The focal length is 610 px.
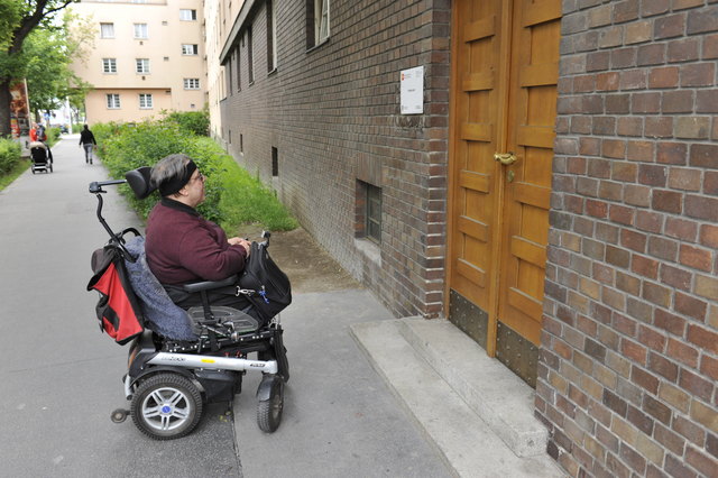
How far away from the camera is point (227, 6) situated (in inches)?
973

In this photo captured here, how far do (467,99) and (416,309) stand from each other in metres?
1.71

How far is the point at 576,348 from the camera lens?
9.52ft

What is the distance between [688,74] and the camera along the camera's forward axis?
2.22 metres

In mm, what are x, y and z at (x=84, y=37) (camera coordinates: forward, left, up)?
(54031, 24159, 17736)

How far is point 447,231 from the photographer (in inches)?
186

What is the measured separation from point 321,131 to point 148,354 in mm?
5326

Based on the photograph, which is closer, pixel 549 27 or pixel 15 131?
pixel 549 27

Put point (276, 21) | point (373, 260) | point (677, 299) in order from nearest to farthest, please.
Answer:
1. point (677, 299)
2. point (373, 260)
3. point (276, 21)

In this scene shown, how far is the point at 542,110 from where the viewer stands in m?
3.38

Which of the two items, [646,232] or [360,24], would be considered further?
[360,24]

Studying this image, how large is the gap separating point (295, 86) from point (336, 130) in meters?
3.09

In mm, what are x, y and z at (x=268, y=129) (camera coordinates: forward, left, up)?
(13898, 2046, 2478)

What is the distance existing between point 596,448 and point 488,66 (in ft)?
7.97

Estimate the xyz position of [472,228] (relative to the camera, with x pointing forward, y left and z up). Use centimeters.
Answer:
(432, -80, 8)

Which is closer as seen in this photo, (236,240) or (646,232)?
(646,232)

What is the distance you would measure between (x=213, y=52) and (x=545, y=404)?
37.9 m

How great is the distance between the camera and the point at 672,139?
7.54 feet

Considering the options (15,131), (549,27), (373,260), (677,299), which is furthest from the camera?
(15,131)

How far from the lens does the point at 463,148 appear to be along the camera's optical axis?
4469mm

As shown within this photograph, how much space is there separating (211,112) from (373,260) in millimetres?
38838

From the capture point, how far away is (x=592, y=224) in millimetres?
2752

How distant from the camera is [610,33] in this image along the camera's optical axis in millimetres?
2596
